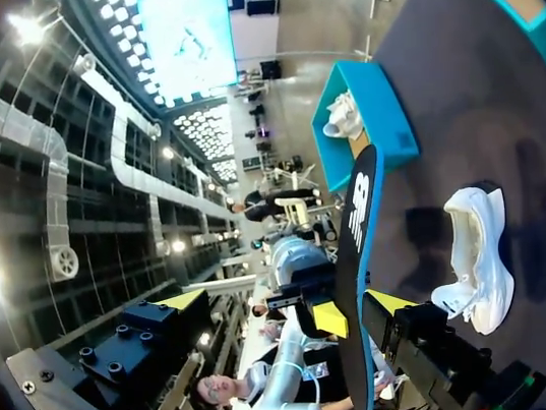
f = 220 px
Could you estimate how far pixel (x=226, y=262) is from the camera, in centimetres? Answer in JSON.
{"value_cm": 752.1}
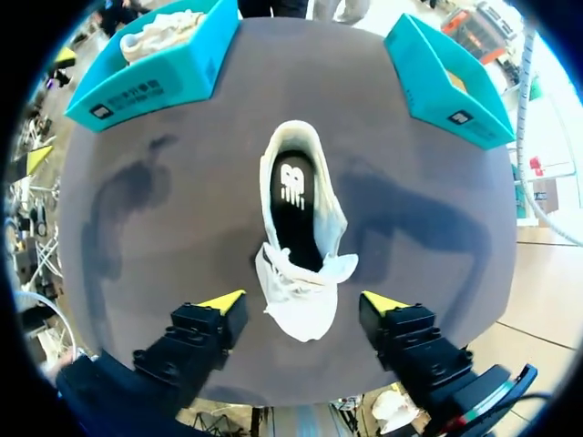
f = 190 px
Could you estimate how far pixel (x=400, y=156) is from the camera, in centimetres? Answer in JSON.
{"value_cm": 31.8}
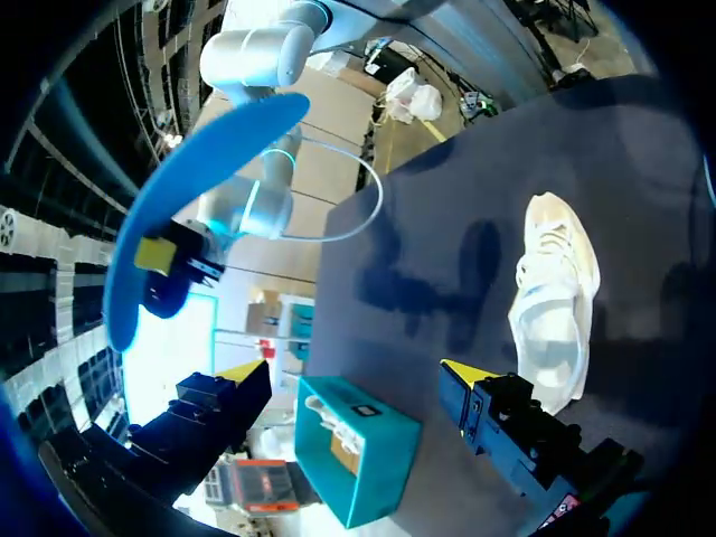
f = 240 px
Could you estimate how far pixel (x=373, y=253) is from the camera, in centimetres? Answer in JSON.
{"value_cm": 68.1}
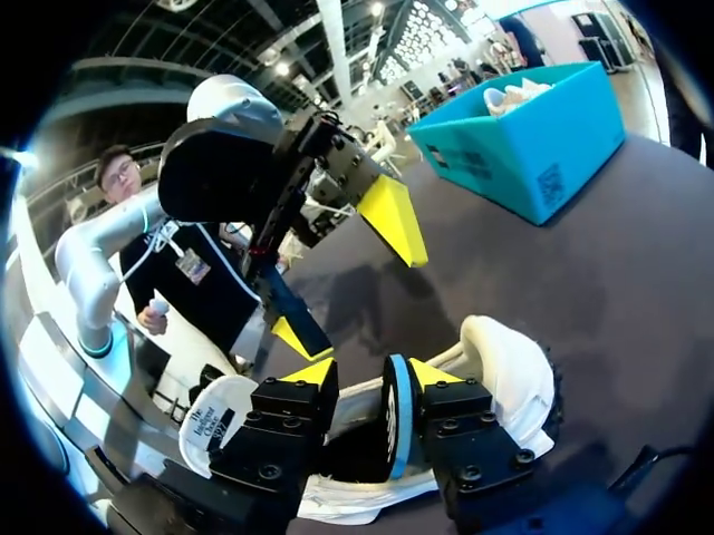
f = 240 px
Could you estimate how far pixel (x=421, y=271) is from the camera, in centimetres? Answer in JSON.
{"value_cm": 34.0}
